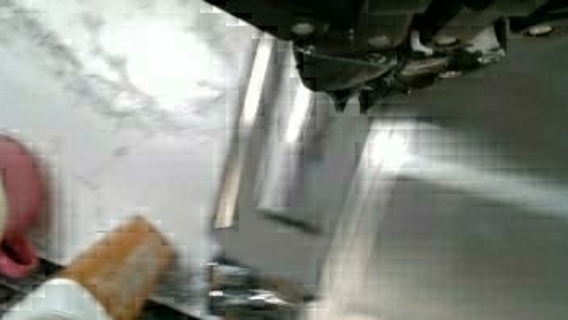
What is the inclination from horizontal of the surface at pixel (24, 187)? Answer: 89 degrees.
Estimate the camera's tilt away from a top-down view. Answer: 7 degrees.
